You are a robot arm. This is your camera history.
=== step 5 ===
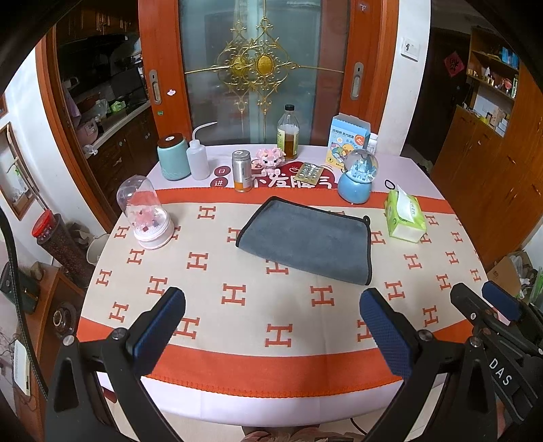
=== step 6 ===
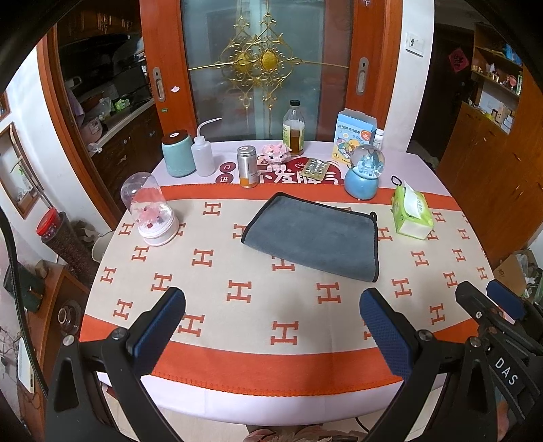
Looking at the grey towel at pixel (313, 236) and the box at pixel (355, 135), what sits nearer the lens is the grey towel.
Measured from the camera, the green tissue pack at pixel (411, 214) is 435 mm away.
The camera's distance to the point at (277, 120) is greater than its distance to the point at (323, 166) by 131 mm.
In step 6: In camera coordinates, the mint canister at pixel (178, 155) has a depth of 574 mm.
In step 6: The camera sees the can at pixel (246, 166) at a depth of 537 mm.
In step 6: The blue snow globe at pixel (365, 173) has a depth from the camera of 510 mm.
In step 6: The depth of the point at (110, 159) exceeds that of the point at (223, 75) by 504 mm.
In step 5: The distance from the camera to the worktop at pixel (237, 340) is 333 mm.
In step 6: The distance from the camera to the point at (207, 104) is 704 mm.
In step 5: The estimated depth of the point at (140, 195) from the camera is 373 mm.
